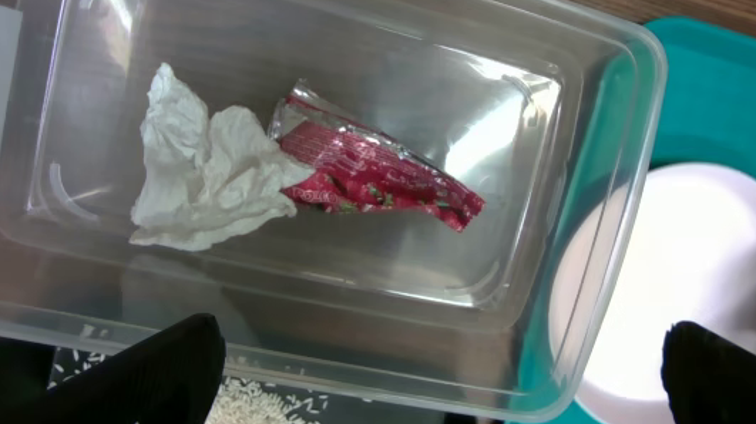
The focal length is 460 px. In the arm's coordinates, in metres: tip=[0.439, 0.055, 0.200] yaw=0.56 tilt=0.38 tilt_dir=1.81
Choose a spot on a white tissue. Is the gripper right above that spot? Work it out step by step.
White tissue: at (221, 170)
Spot straight below the gripper: (405, 207)
Gap right in the picture: about -0.095 m
Gap up in the picture: about 0.023 m
Picture right, in the arm's axes = (cos(yaw), sin(yaw)) = (cos(0.56), sin(0.56)) = (0.847, 0.531)
Picture up, in the arm's axes = (-sin(yaw), cos(yaw)) = (-0.531, 0.847)
Move = gap right * picture right + gap up * picture up = -0.095 * (0.847, 0.531) + 0.023 * (-0.531, 0.847) = (-0.093, -0.031) m
New position = tip + move = (0.439, 0.055) + (-0.093, -0.031) = (0.346, 0.024) m
Distance to move = sqrt((-0.093)^2 + (-0.031)^2) = 0.098 m
Lined up (within 0.02 m)? 0.098 >= 0.02, so no
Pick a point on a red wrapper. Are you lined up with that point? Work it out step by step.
Red wrapper: at (373, 177)
Spot straight below the gripper: (405, 207)
Gap right in the picture: about -0.018 m
Gap up in the picture: about 0.018 m
Picture right, in the arm's axes = (cos(yaw), sin(yaw)) = (cos(0.56), sin(0.56)) = (0.847, 0.531)
Picture up, in the arm's axes = (-sin(yaw), cos(yaw)) = (-0.531, 0.847)
Move = gap right * picture right + gap up * picture up = -0.018 * (0.847, 0.531) + 0.018 * (-0.531, 0.847) = (-0.025, 0.006) m
New position = tip + move = (0.439, 0.055) + (-0.025, 0.006) = (0.414, 0.061) m
Distance to move = sqrt((-0.025)^2 + 0.006^2) = 0.026 m
Lined up (within 0.02 m)? 0.026 >= 0.02, so no
